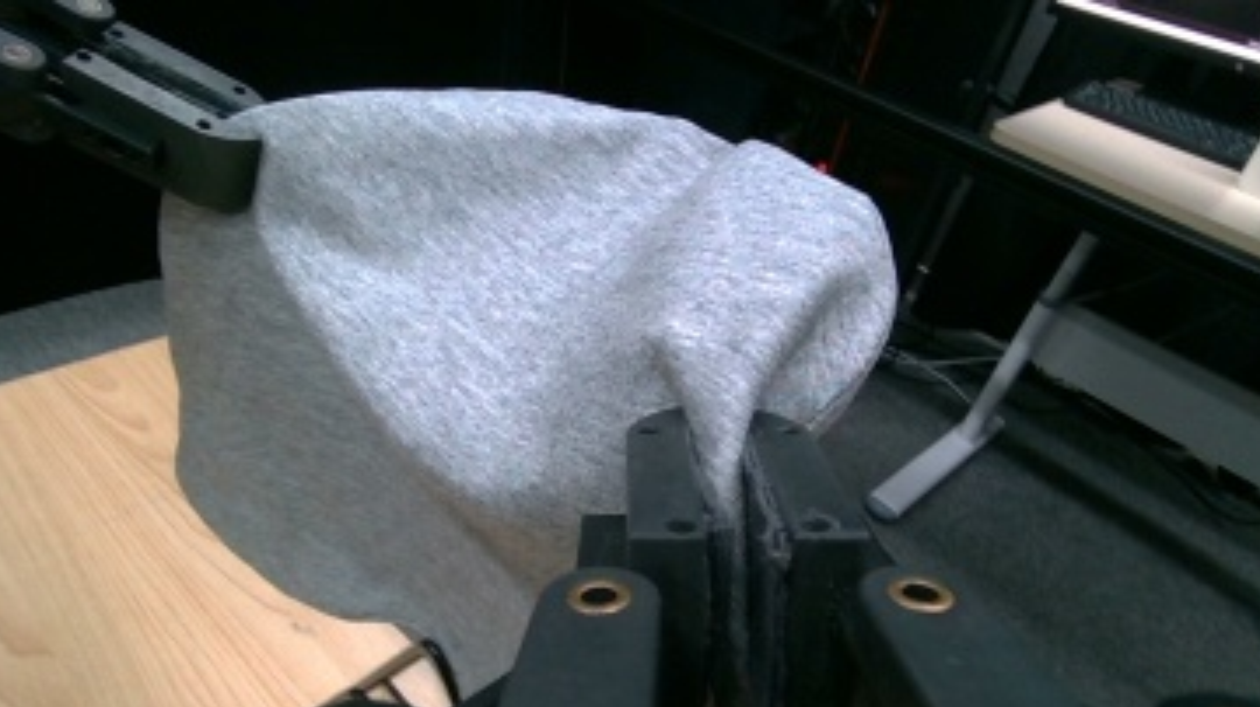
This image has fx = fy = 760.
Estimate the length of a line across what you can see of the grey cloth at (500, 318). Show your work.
Actual size ≈ 15.4 cm
Edge pixels: (340, 615), (613, 110)
Size in the image = sqrt((613 - 340)^2 + (615 - 110)^2) = 574 px
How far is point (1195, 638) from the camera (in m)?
1.39
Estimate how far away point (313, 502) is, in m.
0.21
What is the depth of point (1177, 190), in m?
0.93
